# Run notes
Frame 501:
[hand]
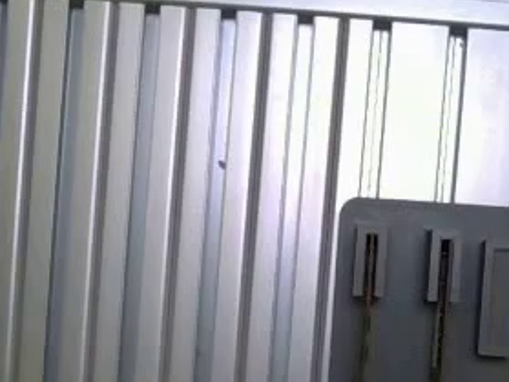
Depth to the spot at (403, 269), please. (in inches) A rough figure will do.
Roughly 14in
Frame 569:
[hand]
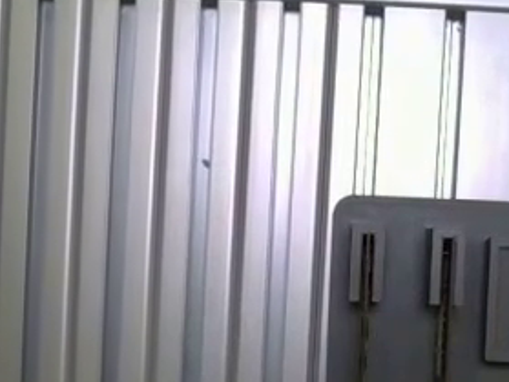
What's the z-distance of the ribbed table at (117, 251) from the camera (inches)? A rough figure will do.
Roughly 14in
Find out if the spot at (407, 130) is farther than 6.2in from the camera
Yes
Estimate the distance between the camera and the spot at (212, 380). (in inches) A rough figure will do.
Roughly 14in
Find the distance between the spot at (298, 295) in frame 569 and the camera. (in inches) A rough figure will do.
Roughly 14in
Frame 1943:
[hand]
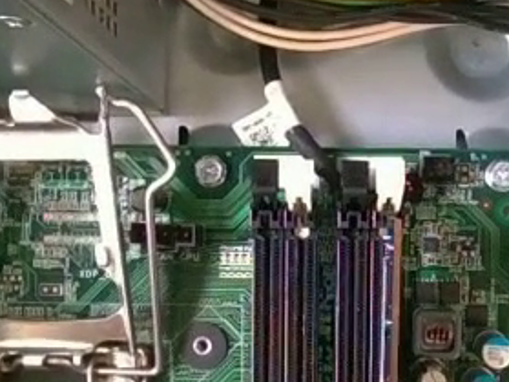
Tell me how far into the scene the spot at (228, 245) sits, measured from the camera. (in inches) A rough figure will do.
Roughly 7in
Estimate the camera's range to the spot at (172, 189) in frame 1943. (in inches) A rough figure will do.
Roughly 7in
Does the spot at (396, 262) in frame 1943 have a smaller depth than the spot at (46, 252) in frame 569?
Yes
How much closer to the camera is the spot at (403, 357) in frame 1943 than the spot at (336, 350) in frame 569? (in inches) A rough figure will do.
6in
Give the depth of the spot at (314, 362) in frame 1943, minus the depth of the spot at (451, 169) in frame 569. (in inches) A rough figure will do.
-7in
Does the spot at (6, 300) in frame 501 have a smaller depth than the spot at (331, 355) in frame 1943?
No
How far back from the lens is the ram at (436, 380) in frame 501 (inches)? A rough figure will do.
Roughly 14in
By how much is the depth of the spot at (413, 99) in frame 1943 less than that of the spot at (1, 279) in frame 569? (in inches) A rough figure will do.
7in
